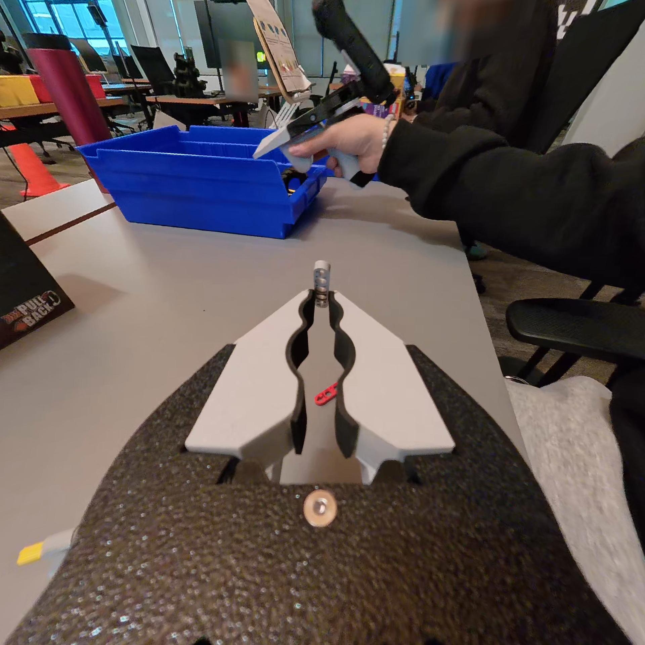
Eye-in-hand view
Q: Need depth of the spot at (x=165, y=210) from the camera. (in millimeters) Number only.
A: 398
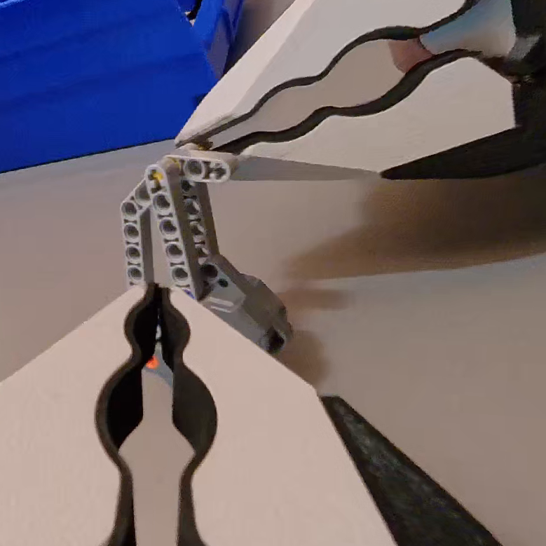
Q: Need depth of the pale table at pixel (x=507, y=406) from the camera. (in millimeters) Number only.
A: 196
